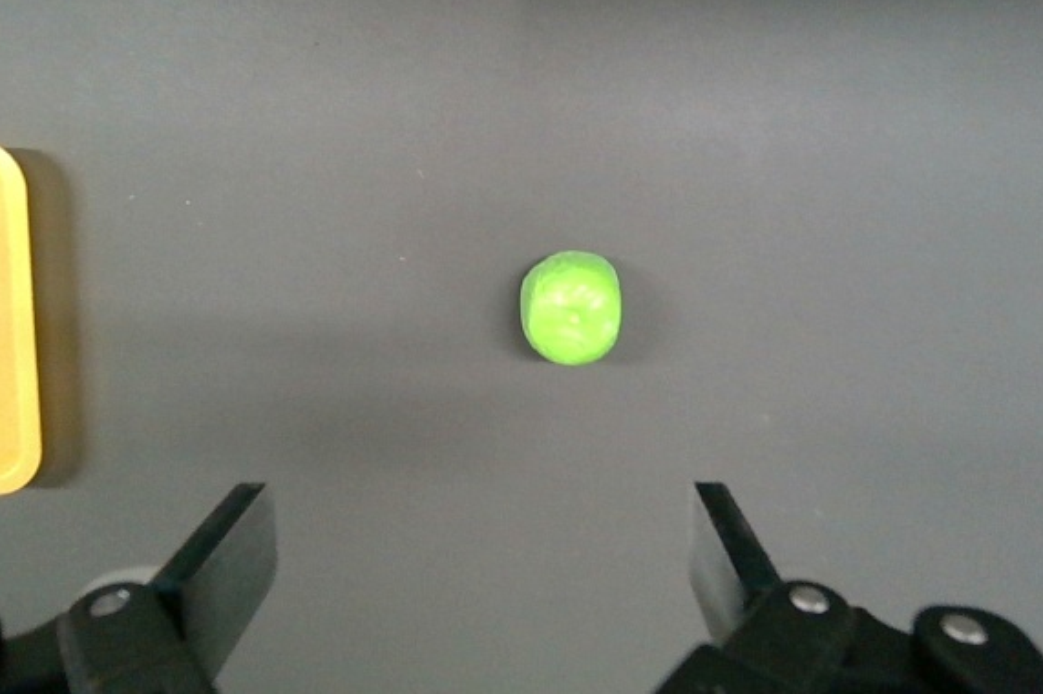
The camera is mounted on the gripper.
<question>Would a 4.9 centimetres slot accommodate the apple widthwise?</question>
<answer>no</answer>
<question>Please report the distance between the lens and the apple.</question>
<answer>It's about 44.6 centimetres away.</answer>
